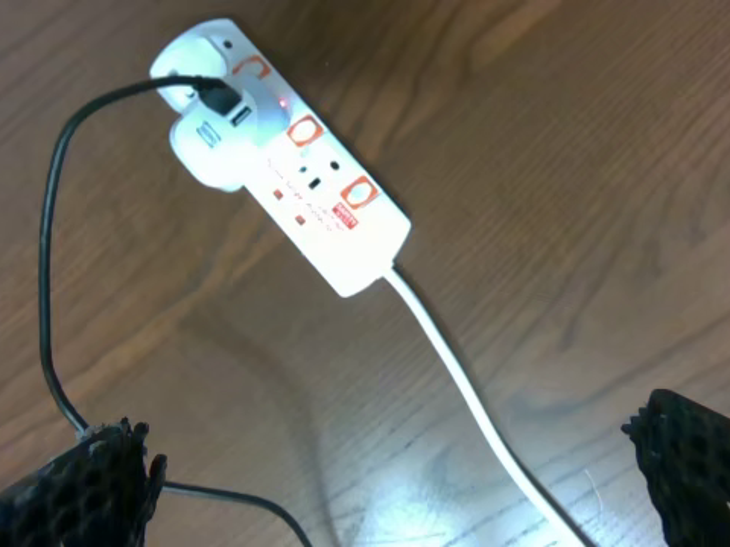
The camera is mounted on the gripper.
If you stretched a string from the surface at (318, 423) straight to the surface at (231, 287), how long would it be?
roughly 112 millimetres
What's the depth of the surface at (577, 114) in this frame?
roughly 324 millimetres
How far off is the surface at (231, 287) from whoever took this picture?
roughly 348 millimetres
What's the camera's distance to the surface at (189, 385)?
roughly 351 millimetres
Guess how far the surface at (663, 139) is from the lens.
roughly 318 millimetres
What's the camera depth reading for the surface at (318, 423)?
roughly 341 millimetres
